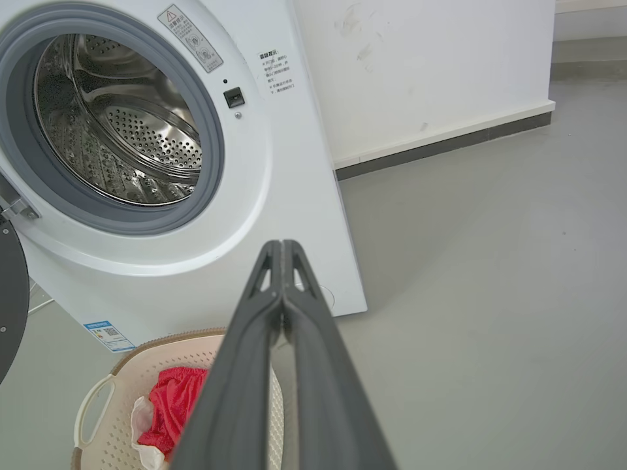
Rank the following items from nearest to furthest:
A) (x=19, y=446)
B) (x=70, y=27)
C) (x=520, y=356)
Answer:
1. (x=70, y=27)
2. (x=520, y=356)
3. (x=19, y=446)

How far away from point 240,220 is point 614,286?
26.10 inches

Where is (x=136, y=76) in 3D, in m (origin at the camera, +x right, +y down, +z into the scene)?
(-0.417, -0.377, 0.713)

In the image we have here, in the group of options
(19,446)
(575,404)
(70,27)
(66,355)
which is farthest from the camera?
(66,355)

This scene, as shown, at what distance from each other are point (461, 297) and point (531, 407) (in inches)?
8.60

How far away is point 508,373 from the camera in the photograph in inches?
21.32

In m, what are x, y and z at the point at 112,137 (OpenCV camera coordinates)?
(-0.528, -0.258, 0.790)

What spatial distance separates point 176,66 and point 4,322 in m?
0.459

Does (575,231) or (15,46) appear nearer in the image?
(15,46)

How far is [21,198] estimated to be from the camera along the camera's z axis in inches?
18.68

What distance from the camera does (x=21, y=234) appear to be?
1.657 ft

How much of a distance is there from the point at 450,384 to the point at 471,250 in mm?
318

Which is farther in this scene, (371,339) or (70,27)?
(371,339)

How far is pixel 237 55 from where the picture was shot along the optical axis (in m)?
0.374

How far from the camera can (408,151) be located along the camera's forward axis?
3.558 ft

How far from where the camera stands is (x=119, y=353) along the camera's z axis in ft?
2.513

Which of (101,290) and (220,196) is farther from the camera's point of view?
(101,290)

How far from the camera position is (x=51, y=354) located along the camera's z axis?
0.829m

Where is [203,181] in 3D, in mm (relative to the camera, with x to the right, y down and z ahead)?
(-168, -82, 476)

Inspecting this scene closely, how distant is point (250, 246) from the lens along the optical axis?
1.756ft

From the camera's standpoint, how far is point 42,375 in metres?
0.780

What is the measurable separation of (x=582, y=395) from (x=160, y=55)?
0.740 m

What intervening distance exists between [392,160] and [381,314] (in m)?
0.591
